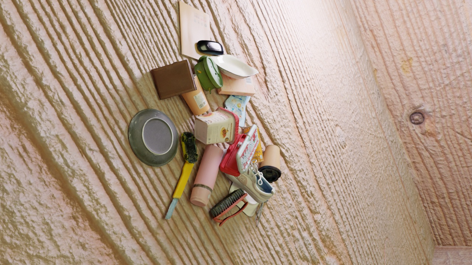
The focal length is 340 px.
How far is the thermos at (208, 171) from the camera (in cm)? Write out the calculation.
Opposite edges: (216, 145), (196, 206)
Real size across the view ~ 20.9 cm
Size in the image = sqrt((216 - 196)**2 + (206 - 145)**2) = 64 px
Depth = focal length * real size / size in the image = 340 * 20.9 / 64 = 111.0 cm
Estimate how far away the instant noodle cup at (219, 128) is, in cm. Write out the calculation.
Opposite edges: (194, 126), (239, 126)
Real size across the view ~ 15.1 cm
Size in the image = 239 - 194 = 45 px
Depth = focal length * real size / size in the image = 340 * 15.1 / 45 = 114.1 cm
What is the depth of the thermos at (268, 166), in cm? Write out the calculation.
Opposite edges: (268, 145), (270, 183)
Real size across the view ~ 15.4 cm
Size in the image = sqrt((270 - 268)**2 + (183 - 145)**2) = 38 px
Depth = focal length * real size / size in the image = 340 * 15.4 / 38 = 137.8 cm
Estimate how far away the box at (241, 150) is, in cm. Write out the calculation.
Opposite edges: (255, 124), (229, 174)
Real size across the view ~ 19.5 cm
Size in the image = sqrt((255 - 229)**2 + (174 - 124)**2) = 56 px
Depth = focal length * real size / size in the image = 340 * 19.5 / 56 = 118.4 cm
